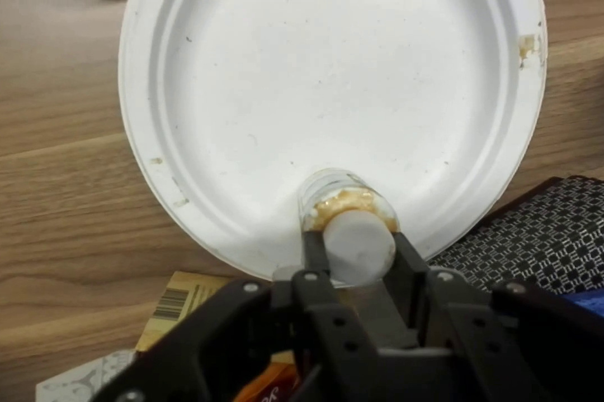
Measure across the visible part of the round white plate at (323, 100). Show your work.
Actual span ≈ 21.2 cm
Opposite edges: (128, 139), (530, 139)
Apparent span = 530 - 128 = 402 px
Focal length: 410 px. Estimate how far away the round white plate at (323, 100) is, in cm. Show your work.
Distance from the camera = focal length × actual span / apparent span = 410 × 21.2 / 402 = 21.6 cm
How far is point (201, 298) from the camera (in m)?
0.224
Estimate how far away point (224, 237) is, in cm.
23.0
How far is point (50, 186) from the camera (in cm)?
23.9
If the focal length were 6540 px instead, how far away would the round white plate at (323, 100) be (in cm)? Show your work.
Distance from the camera = focal length × actual span / apparent span = 6540 × 21.2 / 402 = 344.9 cm
